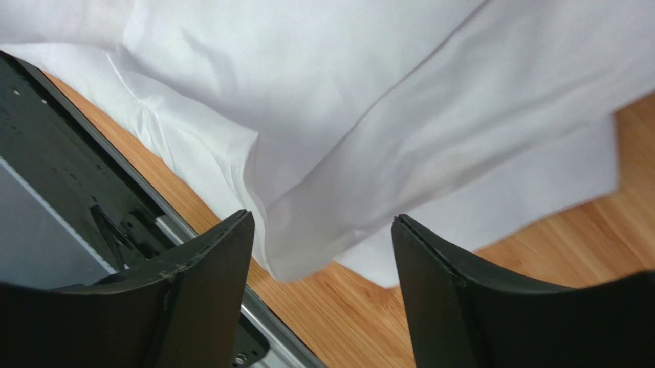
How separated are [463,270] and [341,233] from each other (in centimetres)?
17.1

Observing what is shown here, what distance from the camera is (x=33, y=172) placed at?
0.363 metres

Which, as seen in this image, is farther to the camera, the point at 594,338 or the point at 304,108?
the point at 304,108

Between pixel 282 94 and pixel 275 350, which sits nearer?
pixel 282 94

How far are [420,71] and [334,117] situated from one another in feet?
0.202

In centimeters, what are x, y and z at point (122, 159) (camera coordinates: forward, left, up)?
(31.7, 19.5, 2.3)

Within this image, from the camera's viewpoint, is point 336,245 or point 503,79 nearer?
point 503,79

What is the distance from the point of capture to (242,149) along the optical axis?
0.237 metres

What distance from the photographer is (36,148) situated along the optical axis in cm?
34.8

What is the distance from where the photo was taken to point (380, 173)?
226 mm

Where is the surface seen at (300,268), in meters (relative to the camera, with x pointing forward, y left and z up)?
(0.265, 0.018, -0.068)

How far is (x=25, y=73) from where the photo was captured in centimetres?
32.1

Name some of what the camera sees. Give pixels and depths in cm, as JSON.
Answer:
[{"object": "black rail", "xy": [69, 177], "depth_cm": 34.6}]

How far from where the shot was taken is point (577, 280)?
20.7 cm

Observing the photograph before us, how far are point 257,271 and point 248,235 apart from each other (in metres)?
0.173

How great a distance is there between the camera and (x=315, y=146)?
23.6cm

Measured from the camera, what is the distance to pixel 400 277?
13.0cm

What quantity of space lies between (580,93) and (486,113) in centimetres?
4.5
